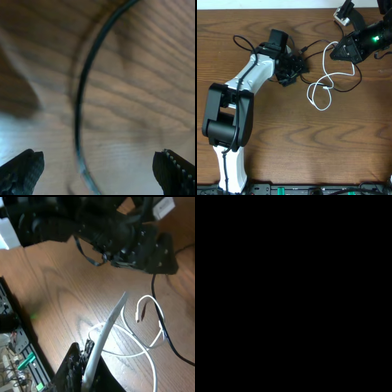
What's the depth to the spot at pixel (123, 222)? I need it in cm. 25.5 centimeters
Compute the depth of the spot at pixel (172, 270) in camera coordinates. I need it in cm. 31.0 centimeters
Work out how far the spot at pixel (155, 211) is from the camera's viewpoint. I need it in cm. 28.4 centimeters
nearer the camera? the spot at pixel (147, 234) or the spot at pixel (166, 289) the spot at pixel (147, 234)
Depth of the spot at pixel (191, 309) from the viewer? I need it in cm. 36.2 centimeters
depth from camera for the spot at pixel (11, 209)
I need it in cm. 16.6 centimeters
